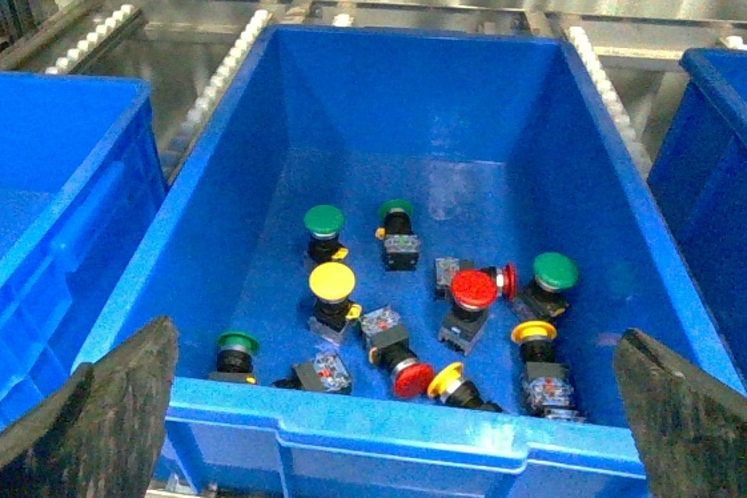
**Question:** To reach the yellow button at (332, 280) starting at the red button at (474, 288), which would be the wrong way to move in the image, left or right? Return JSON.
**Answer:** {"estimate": "right"}

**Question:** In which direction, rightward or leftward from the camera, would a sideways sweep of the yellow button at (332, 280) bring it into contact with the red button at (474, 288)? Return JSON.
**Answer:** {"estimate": "rightward"}

